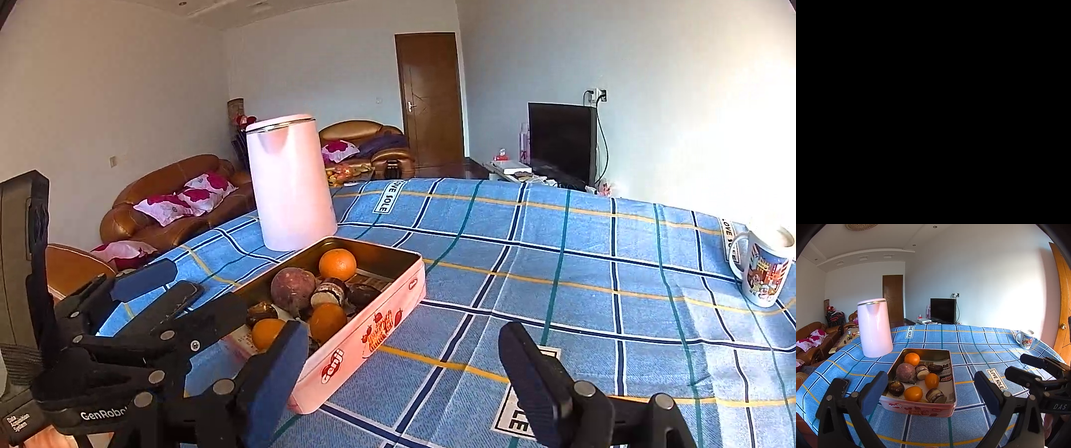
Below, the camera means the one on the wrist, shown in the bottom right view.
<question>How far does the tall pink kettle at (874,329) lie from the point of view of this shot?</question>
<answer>I'd say 33.2 cm.</answer>
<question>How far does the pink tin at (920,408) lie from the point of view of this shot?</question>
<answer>I'd say 15.4 cm.</answer>
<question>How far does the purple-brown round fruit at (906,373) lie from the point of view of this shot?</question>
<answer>I'd say 23.4 cm.</answer>
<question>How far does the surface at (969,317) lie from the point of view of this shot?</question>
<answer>I'd say 162.8 cm.</answer>
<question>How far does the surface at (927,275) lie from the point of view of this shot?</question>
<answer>I'd say 238.5 cm.</answer>
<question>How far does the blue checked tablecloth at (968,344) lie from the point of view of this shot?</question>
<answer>I'd say 45.9 cm.</answer>
